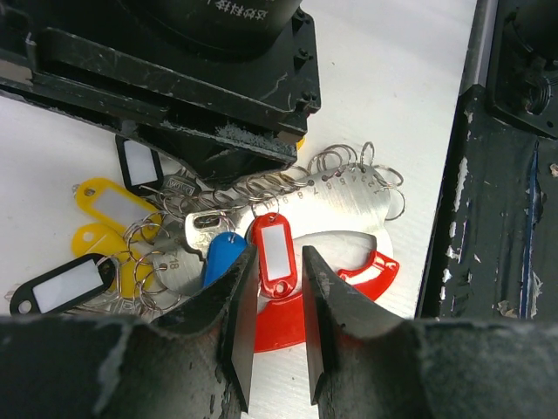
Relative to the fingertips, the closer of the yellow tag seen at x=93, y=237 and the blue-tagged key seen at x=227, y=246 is the blue-tagged key.
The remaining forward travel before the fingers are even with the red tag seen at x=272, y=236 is 31 mm.
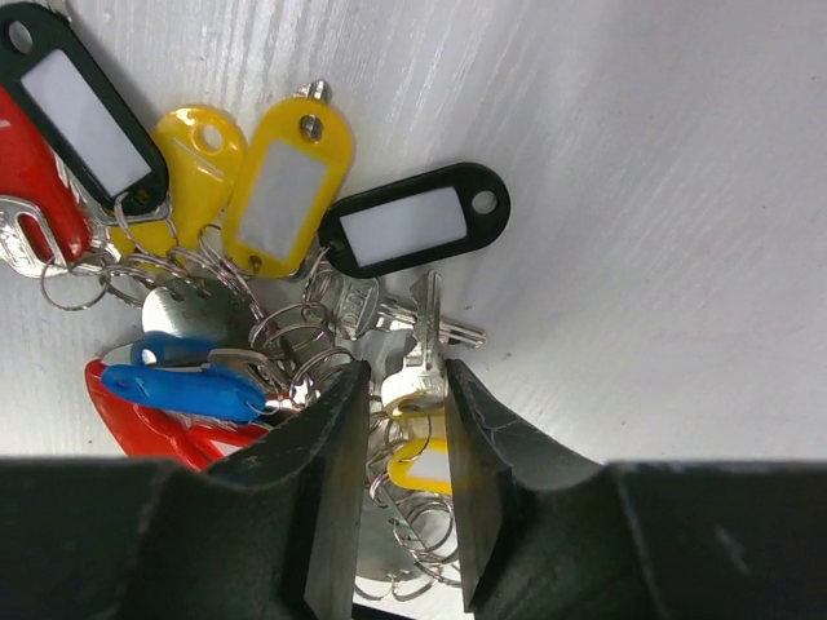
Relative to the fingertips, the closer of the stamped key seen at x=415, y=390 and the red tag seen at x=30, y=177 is the stamped key.
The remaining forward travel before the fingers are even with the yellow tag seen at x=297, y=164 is 23 mm.
